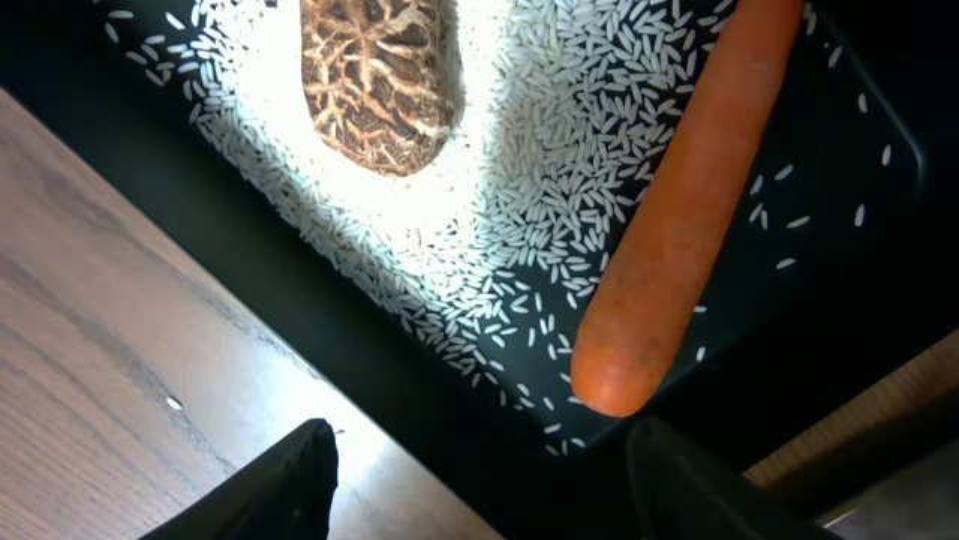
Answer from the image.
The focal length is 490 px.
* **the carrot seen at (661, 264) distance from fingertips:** 79mm
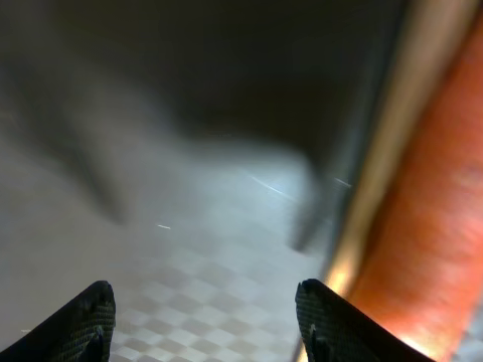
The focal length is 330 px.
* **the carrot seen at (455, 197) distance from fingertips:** 71mm
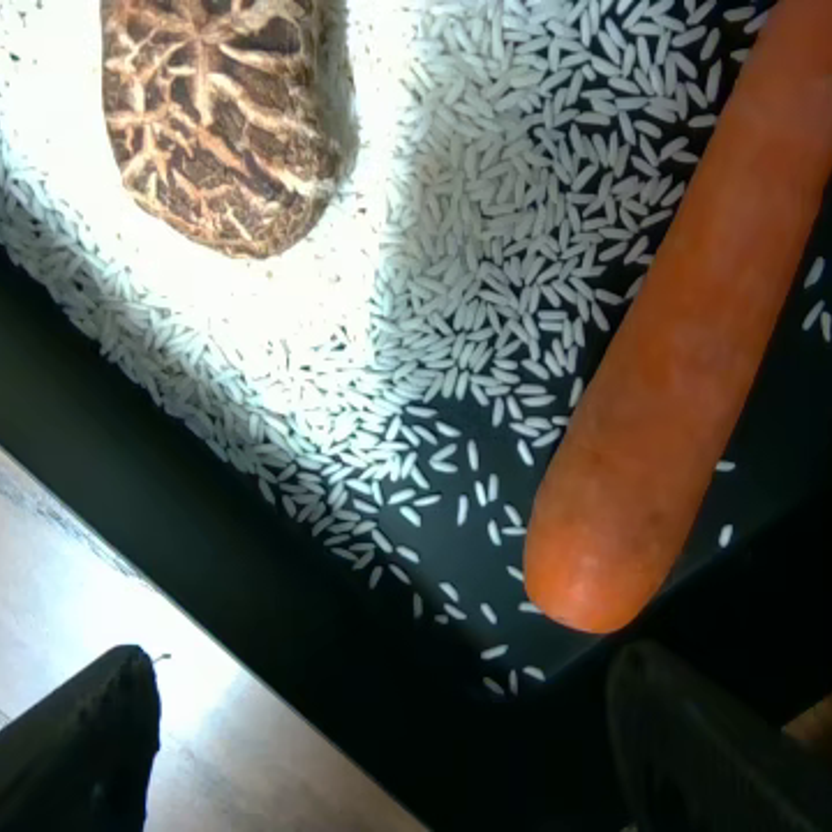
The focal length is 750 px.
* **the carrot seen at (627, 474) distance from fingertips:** 70mm
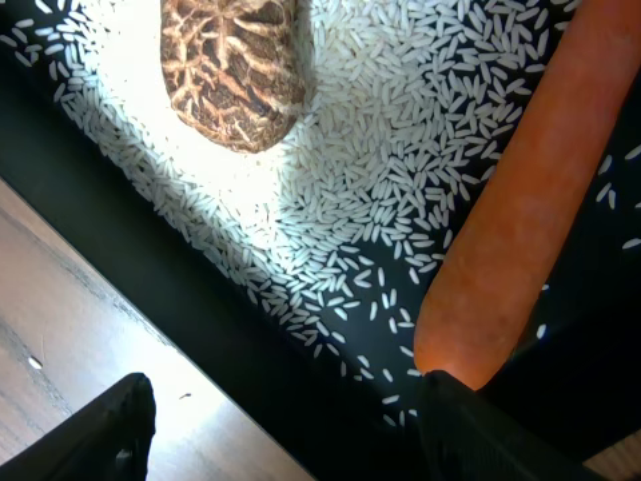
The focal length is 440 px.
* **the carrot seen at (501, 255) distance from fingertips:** 77mm
